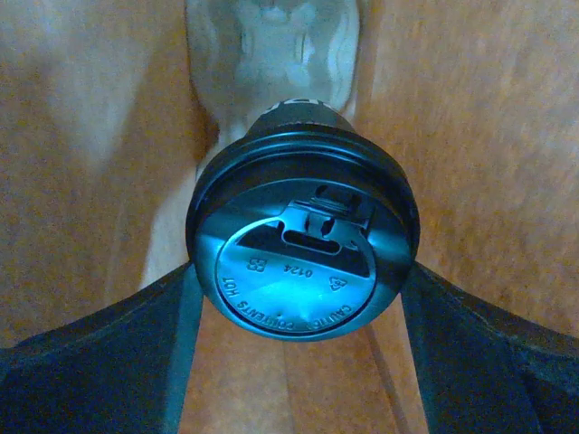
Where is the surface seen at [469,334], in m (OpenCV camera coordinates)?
(0.037, 0.024, 0.078)

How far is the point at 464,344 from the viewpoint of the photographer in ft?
0.228

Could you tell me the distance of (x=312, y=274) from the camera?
0.385 feet

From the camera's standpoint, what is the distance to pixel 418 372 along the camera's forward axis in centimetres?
9.3

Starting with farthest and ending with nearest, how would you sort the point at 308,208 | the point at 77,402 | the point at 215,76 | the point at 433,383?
the point at 215,76
the point at 308,208
the point at 433,383
the point at 77,402

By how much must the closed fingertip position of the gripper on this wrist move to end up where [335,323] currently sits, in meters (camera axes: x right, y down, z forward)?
(0.010, 0.014, -0.024)

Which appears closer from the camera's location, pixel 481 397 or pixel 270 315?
pixel 481 397

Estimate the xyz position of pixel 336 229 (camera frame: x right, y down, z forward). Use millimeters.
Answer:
(13, 3, 110)

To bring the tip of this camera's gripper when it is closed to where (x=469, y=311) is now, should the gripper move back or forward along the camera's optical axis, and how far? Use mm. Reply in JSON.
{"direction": "back", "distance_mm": 64}

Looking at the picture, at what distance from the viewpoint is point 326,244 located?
116mm

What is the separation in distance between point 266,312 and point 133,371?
0.197 ft

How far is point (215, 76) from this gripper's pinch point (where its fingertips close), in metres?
0.166

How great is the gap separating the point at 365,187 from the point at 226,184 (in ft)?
0.131

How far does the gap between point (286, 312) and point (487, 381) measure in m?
0.074

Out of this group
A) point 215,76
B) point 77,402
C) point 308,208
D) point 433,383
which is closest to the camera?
point 77,402

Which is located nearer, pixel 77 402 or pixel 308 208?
pixel 77 402

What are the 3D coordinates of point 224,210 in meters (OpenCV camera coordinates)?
(-0.018, -0.002, 0.111)

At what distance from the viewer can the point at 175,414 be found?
0.289 feet

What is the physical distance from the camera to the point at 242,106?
268 mm

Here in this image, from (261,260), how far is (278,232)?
0.010 meters

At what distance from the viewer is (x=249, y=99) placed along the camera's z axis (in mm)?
266

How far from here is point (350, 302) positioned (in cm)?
12.1

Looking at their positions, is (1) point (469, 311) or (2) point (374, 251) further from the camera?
(2) point (374, 251)

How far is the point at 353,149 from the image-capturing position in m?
0.112

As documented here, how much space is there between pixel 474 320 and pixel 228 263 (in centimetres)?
6.8

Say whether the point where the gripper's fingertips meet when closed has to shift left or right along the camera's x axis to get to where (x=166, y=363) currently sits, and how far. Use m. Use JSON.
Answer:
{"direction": "left", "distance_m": 0.031}
